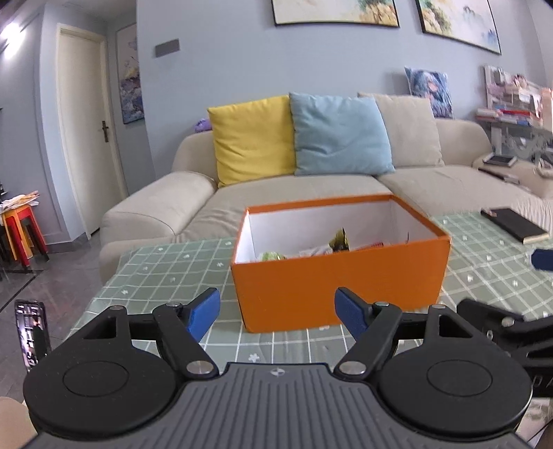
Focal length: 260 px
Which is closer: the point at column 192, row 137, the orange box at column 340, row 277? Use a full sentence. Of the two, the point at column 192, row 137 and the orange box at column 340, row 277, the one nearest the camera is the orange box at column 340, row 277.
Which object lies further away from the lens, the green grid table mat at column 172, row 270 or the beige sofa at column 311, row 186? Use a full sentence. Of the green grid table mat at column 172, row 270 and the beige sofa at column 311, row 186, the one farther from the camera is the beige sofa.
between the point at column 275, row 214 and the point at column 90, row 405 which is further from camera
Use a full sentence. Between the point at column 275, row 214 and the point at column 90, row 405, the more distant from the lens is the point at column 275, row 214.
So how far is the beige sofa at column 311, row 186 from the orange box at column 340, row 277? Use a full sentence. Taking depth into account, the beige sofa at column 311, row 186 and the orange box at column 340, row 277 are 668 millimetres apart.
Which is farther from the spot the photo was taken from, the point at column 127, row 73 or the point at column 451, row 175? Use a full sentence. Of the point at column 127, row 73 and the point at column 451, row 175, the one sitting further away is the point at column 127, row 73.
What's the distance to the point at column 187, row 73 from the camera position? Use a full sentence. The range from the camera to the point at column 187, row 73 is 1294 millimetres.
